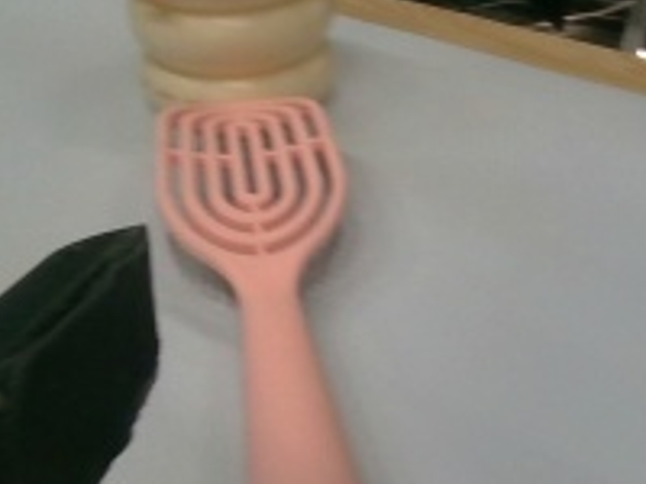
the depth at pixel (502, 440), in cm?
about 22.1 cm
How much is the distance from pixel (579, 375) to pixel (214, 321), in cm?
about 13.2 cm
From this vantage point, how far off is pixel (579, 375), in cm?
about 23.8 cm
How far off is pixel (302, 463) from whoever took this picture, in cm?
about 17.7 cm
